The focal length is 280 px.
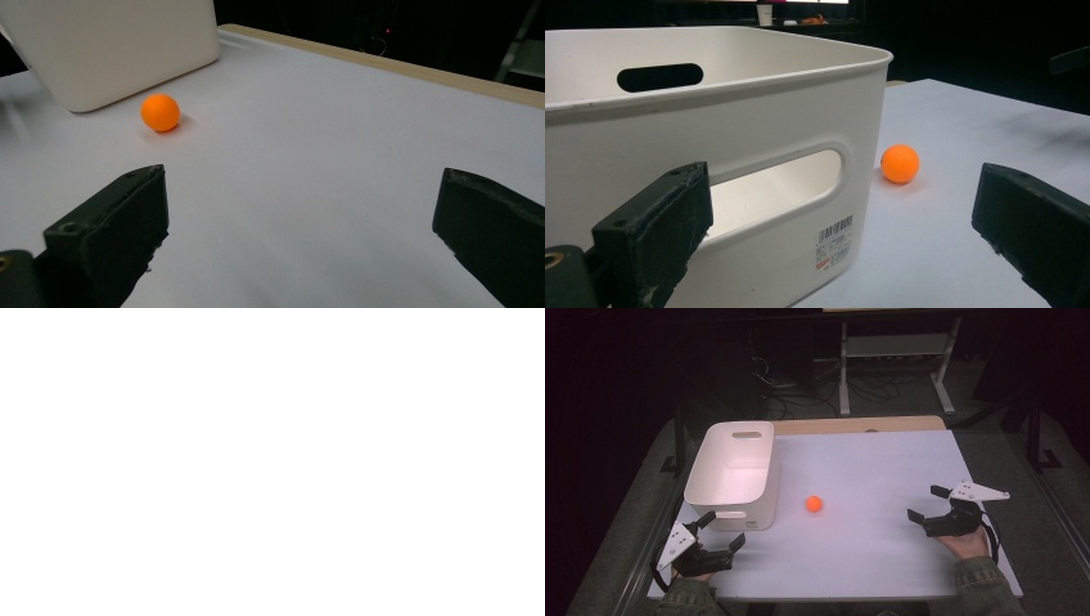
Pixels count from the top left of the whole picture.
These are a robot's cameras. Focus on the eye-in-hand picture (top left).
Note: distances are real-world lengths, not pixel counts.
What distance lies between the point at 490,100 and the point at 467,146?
0.098 meters

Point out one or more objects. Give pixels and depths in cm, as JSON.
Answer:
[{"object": "orange ball", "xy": [160, 112], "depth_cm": 29.1}]

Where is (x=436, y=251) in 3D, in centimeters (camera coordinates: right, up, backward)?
(10.6, -6.3, -17.9)

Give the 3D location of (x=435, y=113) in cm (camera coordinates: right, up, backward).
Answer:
(17.5, 4.3, -29.8)

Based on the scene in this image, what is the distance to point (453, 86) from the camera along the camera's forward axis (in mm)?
348

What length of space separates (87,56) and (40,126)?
0.108 metres

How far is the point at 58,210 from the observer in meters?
0.232

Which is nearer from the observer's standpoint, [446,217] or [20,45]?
[446,217]

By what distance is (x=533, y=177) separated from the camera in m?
0.219

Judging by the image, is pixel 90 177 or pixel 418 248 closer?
pixel 418 248

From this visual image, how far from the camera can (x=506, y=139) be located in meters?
0.258

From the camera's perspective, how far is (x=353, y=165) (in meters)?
0.246

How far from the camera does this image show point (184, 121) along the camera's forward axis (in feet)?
1.069

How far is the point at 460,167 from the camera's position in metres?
0.234

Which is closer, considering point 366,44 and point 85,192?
point 85,192

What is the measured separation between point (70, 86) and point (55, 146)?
7.3 centimetres

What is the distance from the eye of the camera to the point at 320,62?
0.428 meters

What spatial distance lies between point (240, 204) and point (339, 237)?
0.262 feet
